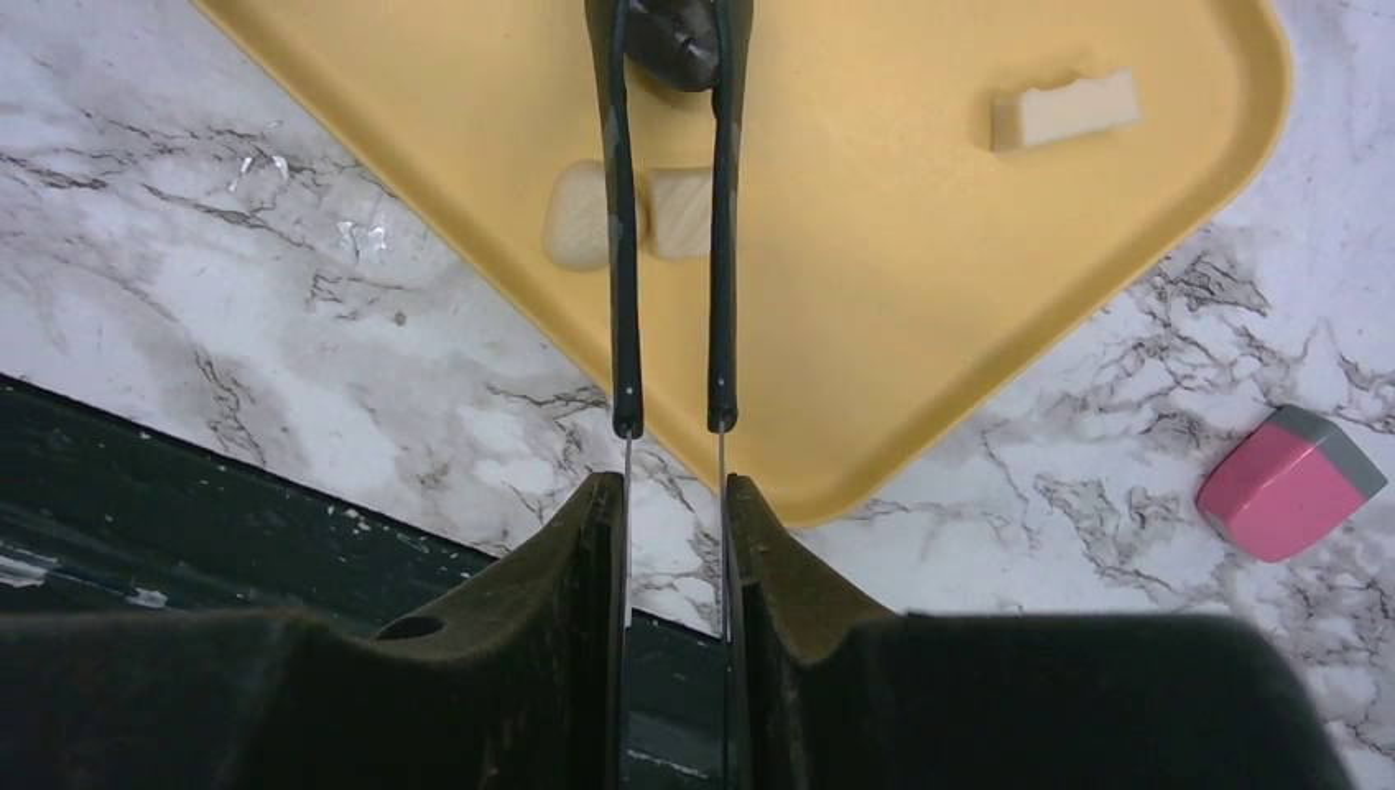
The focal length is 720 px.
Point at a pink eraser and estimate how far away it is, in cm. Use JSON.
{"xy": [1290, 481], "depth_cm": 25.9}
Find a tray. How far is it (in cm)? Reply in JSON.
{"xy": [922, 247], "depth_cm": 23.3}
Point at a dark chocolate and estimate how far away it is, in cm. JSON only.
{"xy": [675, 46], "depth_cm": 16.9}
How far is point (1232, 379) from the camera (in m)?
0.27
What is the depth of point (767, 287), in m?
0.23
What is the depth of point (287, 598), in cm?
25.7
